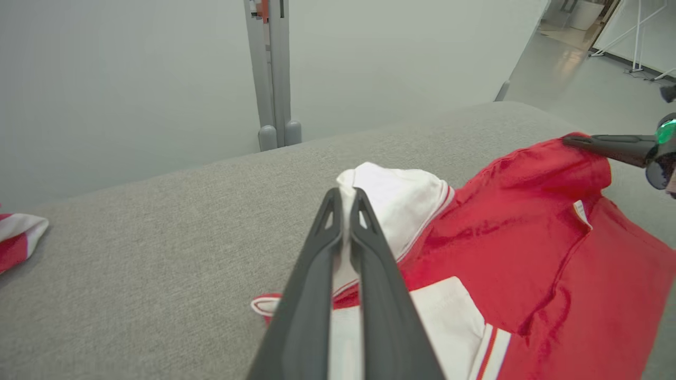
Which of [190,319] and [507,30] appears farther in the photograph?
[507,30]

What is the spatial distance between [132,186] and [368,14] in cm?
56.4

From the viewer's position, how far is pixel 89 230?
0.230 m

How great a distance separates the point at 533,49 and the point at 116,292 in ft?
13.481

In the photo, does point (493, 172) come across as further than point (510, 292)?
Yes

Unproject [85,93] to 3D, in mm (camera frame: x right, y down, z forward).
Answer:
(-416, -146, 403)

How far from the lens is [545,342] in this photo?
0.591ft

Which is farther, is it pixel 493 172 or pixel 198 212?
pixel 493 172

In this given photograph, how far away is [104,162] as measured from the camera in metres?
0.477

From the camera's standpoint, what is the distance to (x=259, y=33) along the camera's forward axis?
1.594 feet

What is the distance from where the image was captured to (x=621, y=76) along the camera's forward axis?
101.37 inches

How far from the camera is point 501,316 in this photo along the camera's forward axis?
0.195 metres

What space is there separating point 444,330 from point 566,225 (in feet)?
0.687

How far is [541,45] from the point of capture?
3.172 meters

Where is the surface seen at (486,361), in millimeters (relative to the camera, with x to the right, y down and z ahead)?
(102, 123, 170)

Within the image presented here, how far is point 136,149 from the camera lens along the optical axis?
49.7 centimetres

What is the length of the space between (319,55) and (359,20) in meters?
0.118

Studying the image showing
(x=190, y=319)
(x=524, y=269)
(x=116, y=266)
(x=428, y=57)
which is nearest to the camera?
(x=190, y=319)

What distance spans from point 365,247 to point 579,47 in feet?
15.505

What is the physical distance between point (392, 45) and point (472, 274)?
61.3 cm

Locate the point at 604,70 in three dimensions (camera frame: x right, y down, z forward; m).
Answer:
(2.939, -1.226, 2.666)

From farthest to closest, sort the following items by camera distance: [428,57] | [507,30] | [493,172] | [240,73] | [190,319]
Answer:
[507,30], [428,57], [240,73], [493,172], [190,319]

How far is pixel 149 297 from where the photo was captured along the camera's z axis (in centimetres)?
18.8
